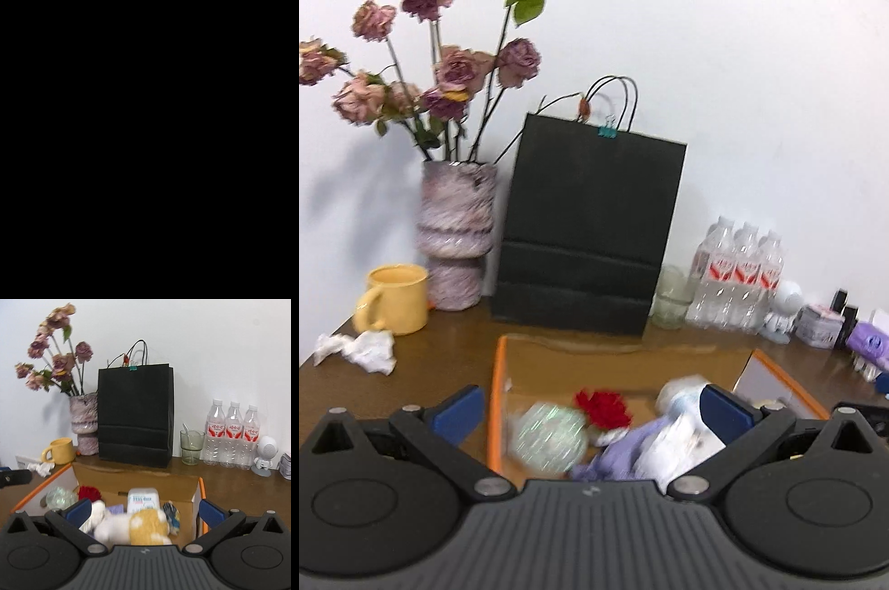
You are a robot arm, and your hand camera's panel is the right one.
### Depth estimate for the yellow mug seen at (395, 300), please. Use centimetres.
roughly 40.4cm

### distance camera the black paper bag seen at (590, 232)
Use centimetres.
roughly 51.0cm

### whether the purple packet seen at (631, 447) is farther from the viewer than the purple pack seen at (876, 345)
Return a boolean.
false

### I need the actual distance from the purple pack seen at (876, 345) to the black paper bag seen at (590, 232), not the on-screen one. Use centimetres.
roughly 64.9cm

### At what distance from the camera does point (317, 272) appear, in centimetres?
roughly 57.1cm

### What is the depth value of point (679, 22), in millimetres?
roughly 485mm

